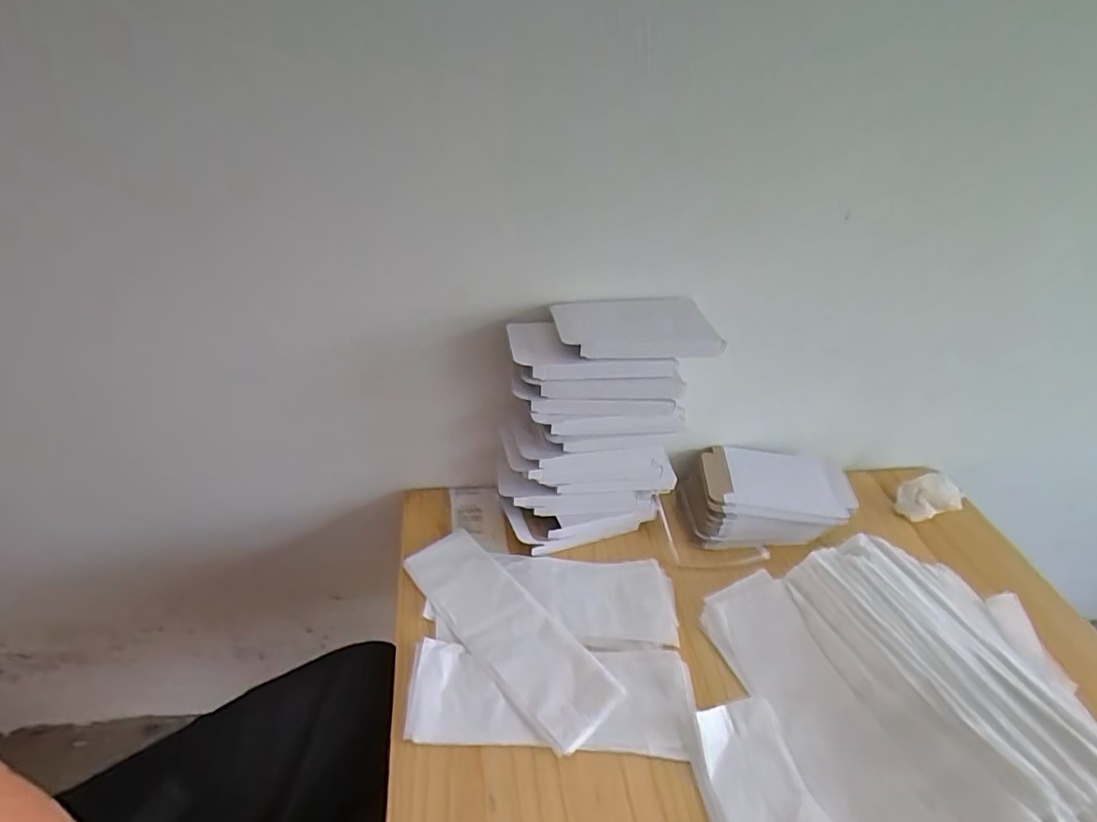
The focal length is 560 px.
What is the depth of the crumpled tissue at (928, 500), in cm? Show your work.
Edges: (893, 508), (958, 487)
True size: about 9.0 cm
Apparent size = sqrt((958 - 893)^2 + (508 - 487)^2) = 68 px
Depth = focal length * true size / apparent size = 560 * 9.0 / 68 = 74.1 cm
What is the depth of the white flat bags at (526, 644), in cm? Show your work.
Edges: (427, 546), (596, 728)
True size: about 24.6 cm
Apparent size = sqrt((596 - 427)^2 + (728 - 546)^2) = 248 px
Depth = focal length * true size / apparent size = 560 * 24.6 / 248 = 55.5 cm
